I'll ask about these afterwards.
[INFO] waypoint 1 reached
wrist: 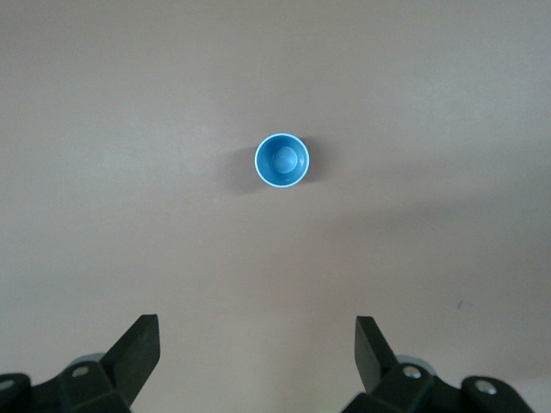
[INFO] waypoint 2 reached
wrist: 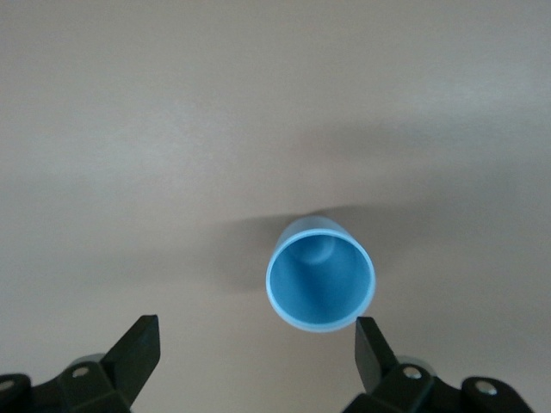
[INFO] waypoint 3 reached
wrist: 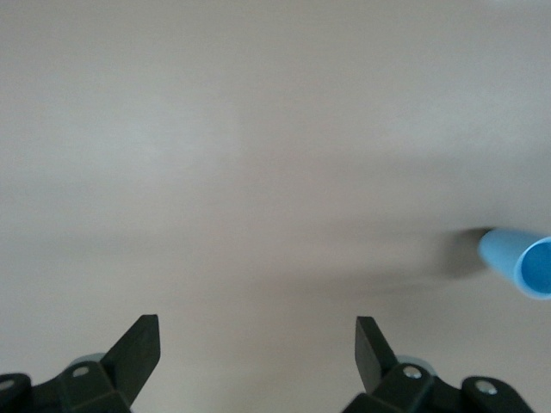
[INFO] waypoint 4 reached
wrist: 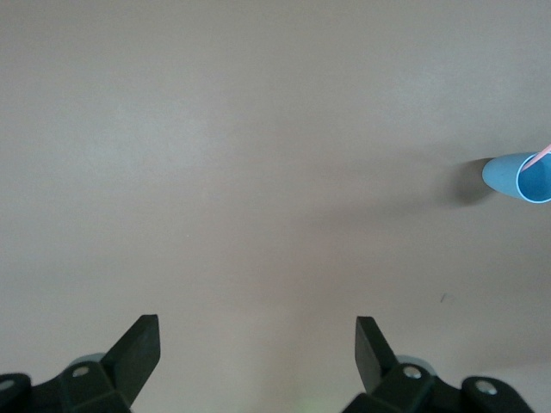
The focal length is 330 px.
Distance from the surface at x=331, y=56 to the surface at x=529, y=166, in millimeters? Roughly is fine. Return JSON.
{"value_mm": 363}

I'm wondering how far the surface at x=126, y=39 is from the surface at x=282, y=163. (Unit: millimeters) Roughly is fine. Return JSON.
{"value_mm": 330}

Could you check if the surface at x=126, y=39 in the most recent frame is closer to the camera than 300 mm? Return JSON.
{"value": false}

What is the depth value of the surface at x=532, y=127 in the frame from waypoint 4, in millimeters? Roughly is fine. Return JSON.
{"value_mm": 587}

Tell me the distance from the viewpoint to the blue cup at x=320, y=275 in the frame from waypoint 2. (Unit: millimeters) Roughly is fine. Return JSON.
{"value_mm": 313}

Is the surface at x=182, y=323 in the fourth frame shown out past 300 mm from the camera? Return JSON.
{"value": true}

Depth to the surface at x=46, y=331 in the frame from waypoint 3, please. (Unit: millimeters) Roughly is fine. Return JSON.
{"value_mm": 542}

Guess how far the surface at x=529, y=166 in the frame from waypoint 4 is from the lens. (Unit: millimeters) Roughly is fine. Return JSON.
{"value_mm": 525}

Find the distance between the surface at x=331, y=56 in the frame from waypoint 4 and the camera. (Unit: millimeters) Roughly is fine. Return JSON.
{"value_mm": 558}

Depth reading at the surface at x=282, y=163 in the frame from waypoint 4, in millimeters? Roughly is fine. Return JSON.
{"value_mm": 588}

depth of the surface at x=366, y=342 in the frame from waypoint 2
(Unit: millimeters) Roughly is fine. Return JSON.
{"value_mm": 130}

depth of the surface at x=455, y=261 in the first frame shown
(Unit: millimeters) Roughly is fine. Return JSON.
{"value_mm": 610}

